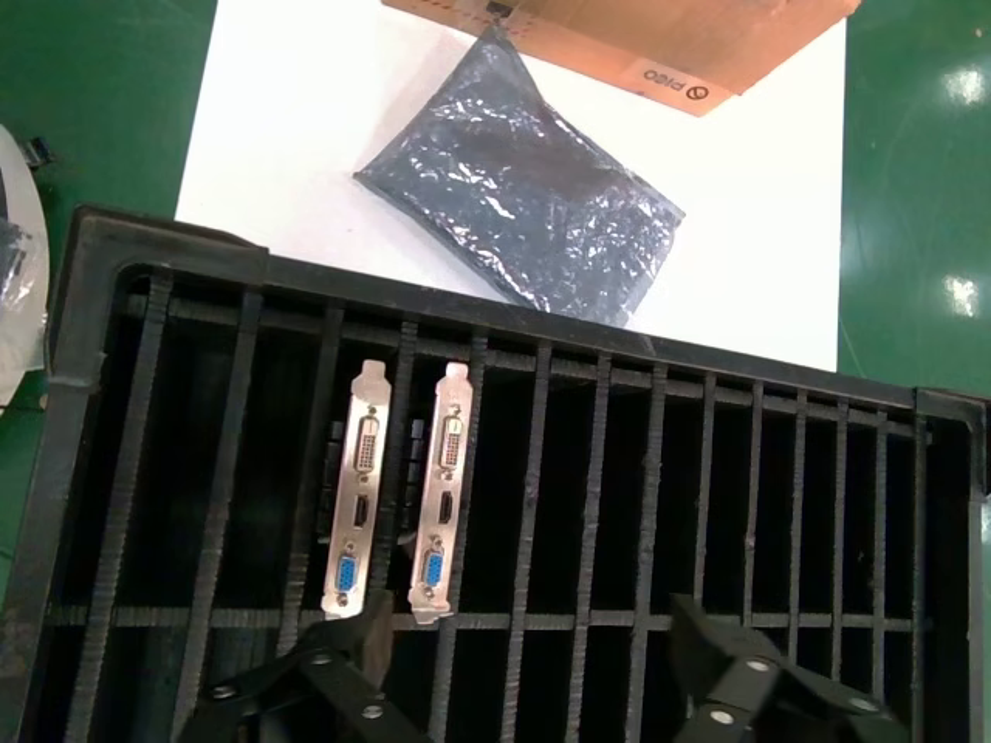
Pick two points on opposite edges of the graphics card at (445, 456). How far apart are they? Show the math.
Real size: about 13.0 cm
Edge pixels: (429, 623), (454, 363)
Size in pixels = sqrt((454 - 429)^2 + (623 - 363)^2) = 261 px
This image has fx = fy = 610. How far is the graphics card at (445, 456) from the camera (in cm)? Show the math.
Distance = focal length * real size / size in pixels = 610 * 13.0 / 261 = 30.4 cm
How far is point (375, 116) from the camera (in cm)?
45.0
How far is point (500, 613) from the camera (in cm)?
32.1
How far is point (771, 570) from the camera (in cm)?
40.2
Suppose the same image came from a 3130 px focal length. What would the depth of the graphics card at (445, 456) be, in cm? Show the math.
Distance = focal length * real size / size in pixels = 3130 * 13.0 / 261 = 155.9 cm
